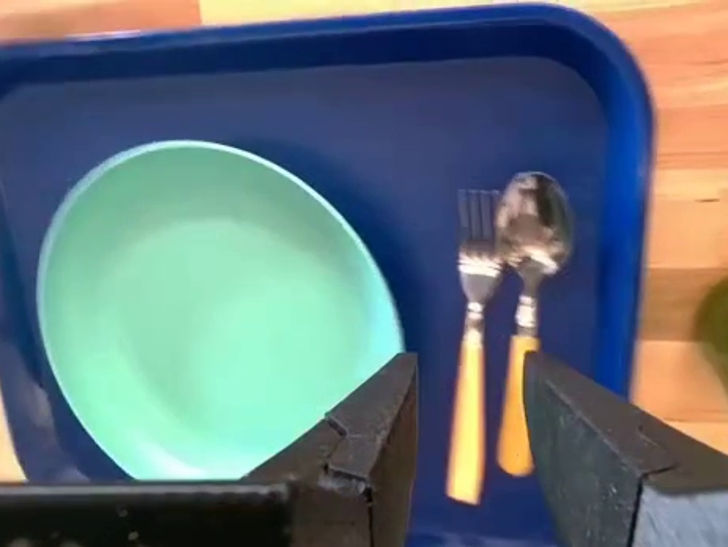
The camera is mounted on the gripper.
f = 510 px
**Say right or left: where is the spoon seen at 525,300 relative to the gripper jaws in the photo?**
right

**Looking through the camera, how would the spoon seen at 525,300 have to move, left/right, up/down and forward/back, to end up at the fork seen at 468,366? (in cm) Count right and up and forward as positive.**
[-3.3, -4.2, +1.4]

